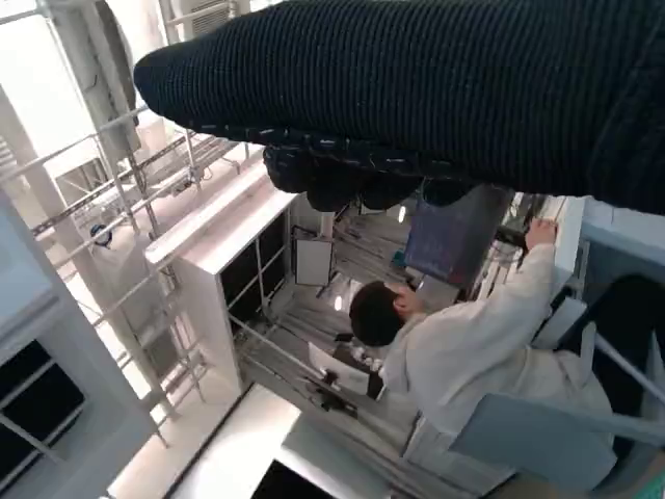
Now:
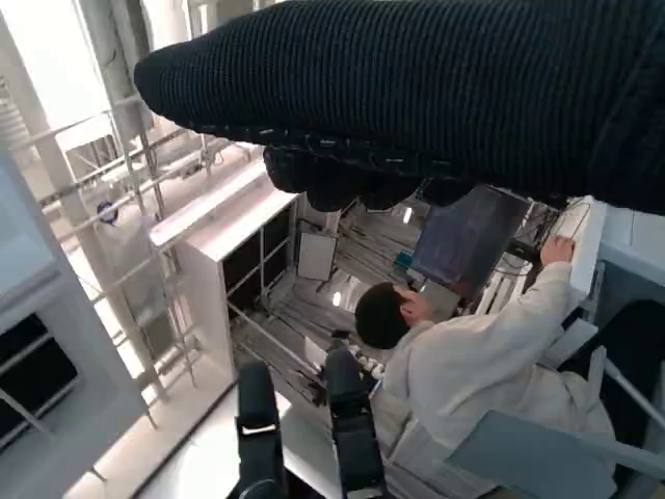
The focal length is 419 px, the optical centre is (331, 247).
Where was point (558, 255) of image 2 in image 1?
[542, 237]
